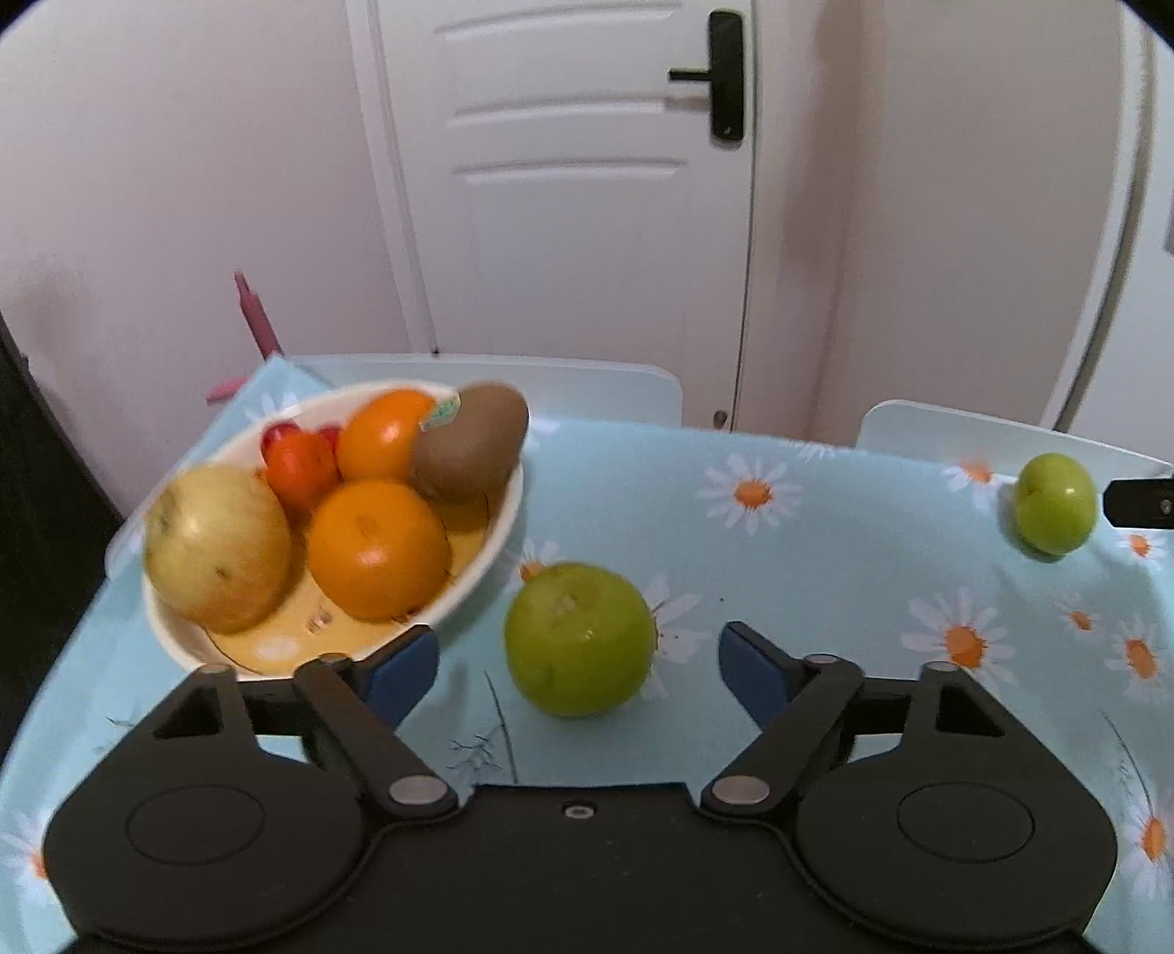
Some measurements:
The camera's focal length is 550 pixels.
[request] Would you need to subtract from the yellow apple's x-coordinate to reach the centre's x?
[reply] No
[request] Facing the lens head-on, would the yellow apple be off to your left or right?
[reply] Right
